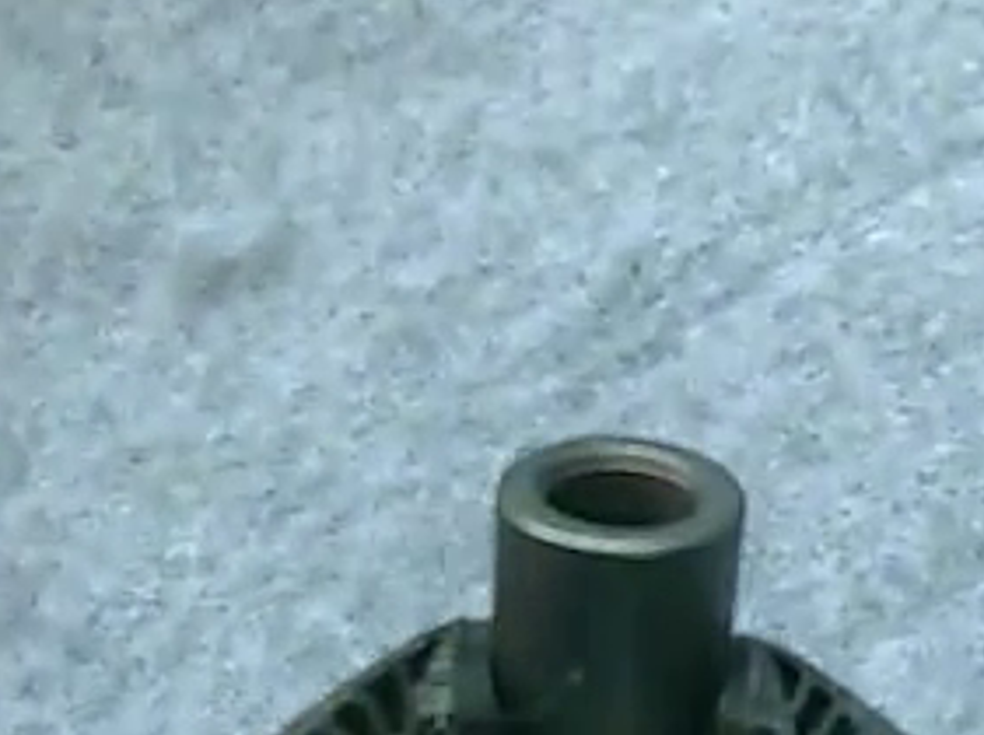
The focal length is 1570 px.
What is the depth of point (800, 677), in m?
0.121
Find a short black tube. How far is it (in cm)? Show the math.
Location: (579, 607)
Endpoints: (495, 681), (719, 693)
Apparent span = √((719 − 495)² + (693 − 681)²) = 224 px
Real span ≈ 1.6 cm
Distance = focal length × real span ÷ apparent span = 1570 × 1.6 ÷ 224 = 11.2 cm
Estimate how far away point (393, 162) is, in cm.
20.4
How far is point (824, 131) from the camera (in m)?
0.192
